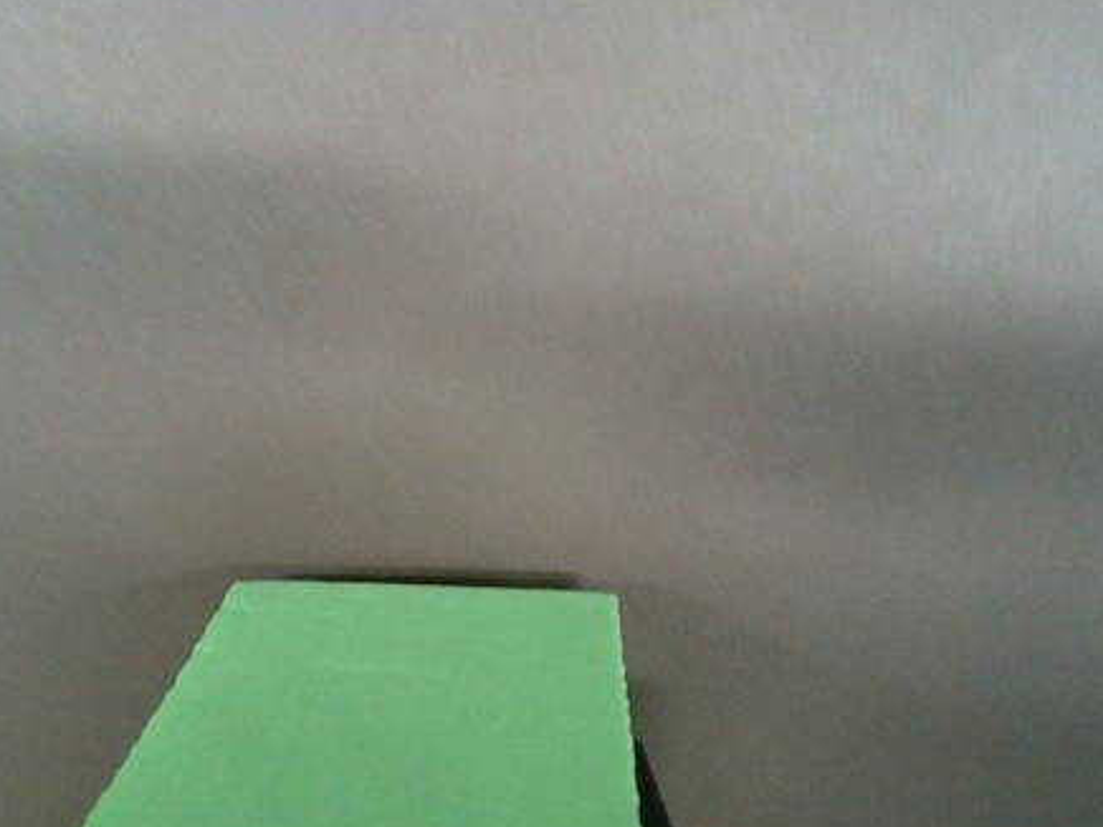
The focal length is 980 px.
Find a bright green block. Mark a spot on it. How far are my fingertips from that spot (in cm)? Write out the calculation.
Where the fingertips would meet: at (411, 813), depth ≈ 16.4 cm
Bright green block: at (368, 825), depth ≈ 10.3 cm
Ahead = object depth - fingertip depth = 10.3 - 16.4 = -6.1 cm
Right of the fingertips ≈ -0.1 cm
Down from the fingertips ≈ -2.2 cm
Total distance = √(ahead² + right² + down²) = √((-6.1)² + (-0.1)² + (-2.2)²) = 6.5 cm
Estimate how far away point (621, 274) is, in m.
0.148
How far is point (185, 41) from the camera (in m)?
0.140
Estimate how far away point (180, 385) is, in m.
0.153
